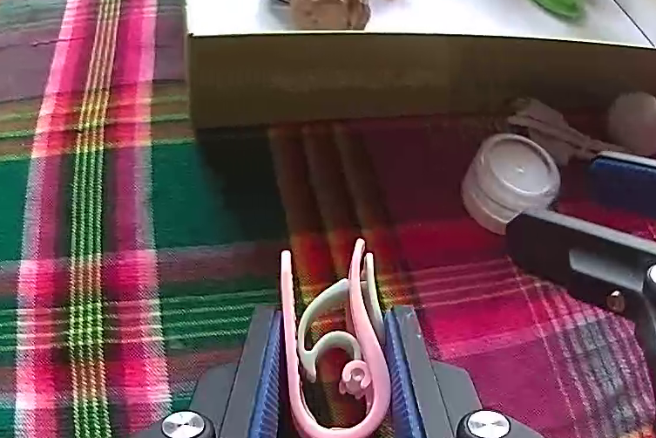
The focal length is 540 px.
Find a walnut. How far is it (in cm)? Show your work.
Location: (324, 0)
Opposite edges: (290, 0), (367, 0)
Apparent size = 367 - 290 = 77 px
Actual size: about 2.7 cm
Distance from the camera = focal length * actual size / apparent size = 540 * 2.7 / 77 = 18.9 cm
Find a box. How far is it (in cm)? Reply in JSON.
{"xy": [460, 39], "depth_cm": 15.4}
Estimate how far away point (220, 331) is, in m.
0.128
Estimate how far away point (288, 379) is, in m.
0.105
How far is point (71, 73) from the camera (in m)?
0.171
